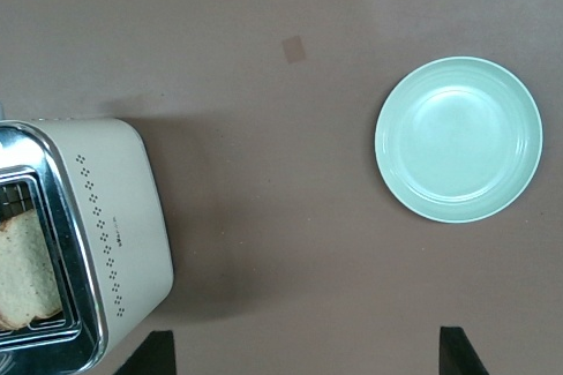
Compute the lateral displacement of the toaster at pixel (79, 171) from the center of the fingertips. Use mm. Left by 237 mm.
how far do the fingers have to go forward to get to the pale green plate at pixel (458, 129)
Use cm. 39.2 cm.
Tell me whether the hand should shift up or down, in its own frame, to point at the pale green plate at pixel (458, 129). Up.
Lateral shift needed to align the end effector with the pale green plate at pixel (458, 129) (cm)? Right by 15.7 cm.
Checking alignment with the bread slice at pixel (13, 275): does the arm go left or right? Left.
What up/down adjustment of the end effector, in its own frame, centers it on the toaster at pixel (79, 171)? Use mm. Up by 38 mm.
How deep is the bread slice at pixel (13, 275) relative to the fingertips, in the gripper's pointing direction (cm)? 22.2 cm.
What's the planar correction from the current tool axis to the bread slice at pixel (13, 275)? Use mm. Left by 276 mm and down by 50 mm.
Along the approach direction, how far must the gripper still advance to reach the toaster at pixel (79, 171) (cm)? 26.3 cm.
